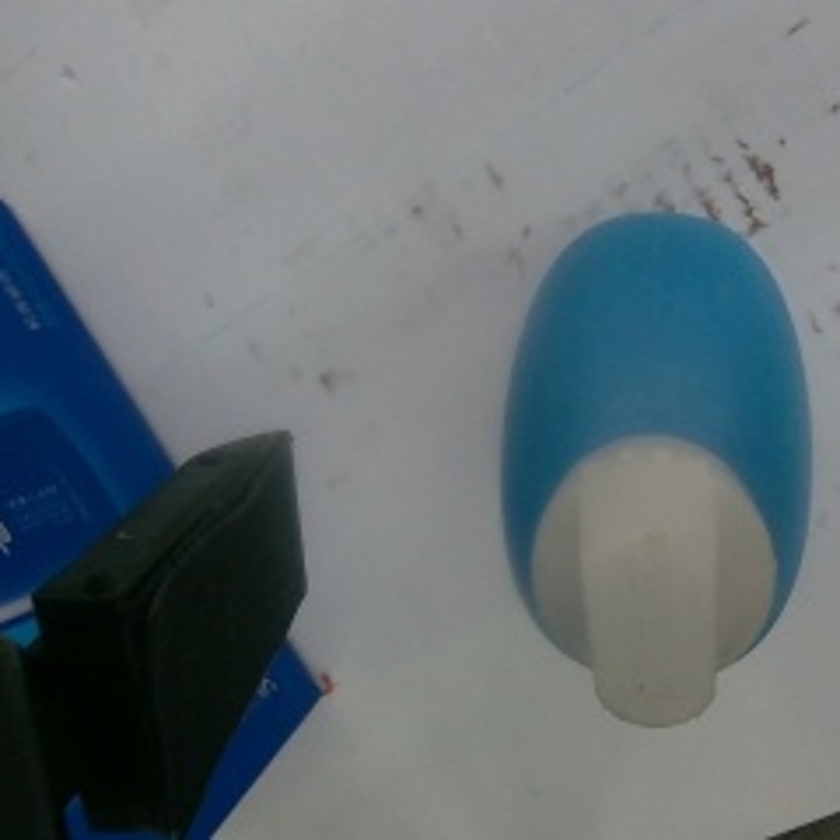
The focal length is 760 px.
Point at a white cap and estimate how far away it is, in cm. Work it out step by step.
Pixel: (652, 554)
Edges: (575, 471), (727, 664)
Span in the image = sqrt((727 - 575)^2 + (664 - 471)^2) = 246 px
Physical span ≈ 3.2 cm
Depth = focal length * physical span / span in the image = 760 * 3.2 / 246 = 9.9 cm
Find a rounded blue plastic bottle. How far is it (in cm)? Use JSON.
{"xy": [659, 411], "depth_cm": 11.4}
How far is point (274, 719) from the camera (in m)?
0.301
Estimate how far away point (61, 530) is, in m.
0.254
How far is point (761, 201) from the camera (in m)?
0.265
